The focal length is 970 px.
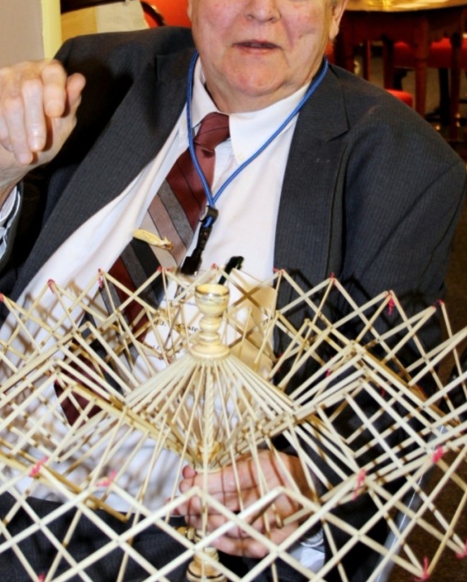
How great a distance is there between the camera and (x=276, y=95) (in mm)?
1269

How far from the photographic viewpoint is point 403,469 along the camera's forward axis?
0.64 meters

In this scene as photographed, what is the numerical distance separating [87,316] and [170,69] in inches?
17.2

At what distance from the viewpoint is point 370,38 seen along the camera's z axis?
407 cm

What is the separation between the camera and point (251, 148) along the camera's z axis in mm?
1250

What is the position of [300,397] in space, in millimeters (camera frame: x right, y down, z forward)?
(55, 87, 791)

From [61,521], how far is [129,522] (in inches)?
3.9

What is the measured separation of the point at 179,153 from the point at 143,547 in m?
0.52

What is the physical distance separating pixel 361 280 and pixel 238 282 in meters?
0.15

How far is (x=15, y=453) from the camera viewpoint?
0.65 m

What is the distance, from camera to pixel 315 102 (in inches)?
49.2

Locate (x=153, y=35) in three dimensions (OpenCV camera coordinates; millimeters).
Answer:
(-119, -383, 1431)

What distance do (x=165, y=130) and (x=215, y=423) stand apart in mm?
588

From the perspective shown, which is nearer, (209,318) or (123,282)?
(209,318)

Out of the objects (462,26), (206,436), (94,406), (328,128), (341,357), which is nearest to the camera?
(206,436)

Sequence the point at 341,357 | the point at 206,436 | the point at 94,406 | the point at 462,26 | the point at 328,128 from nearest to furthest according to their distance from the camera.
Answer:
1. the point at 206,436
2. the point at 341,357
3. the point at 94,406
4. the point at 328,128
5. the point at 462,26

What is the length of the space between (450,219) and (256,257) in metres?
0.24

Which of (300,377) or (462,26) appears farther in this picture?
(462,26)

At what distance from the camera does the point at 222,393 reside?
27.5 inches

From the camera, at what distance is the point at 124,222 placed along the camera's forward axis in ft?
4.08

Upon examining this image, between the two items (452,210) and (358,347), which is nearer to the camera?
(358,347)

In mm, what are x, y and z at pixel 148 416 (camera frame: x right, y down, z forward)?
(-63, 92, 714)

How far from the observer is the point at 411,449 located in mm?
1039
